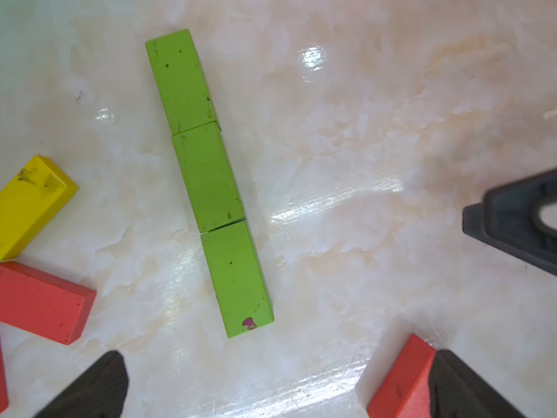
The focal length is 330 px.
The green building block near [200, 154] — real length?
2.3 in
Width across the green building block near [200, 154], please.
1.2 in
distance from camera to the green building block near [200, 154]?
8.0 in
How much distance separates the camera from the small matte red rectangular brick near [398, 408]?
7.9 in
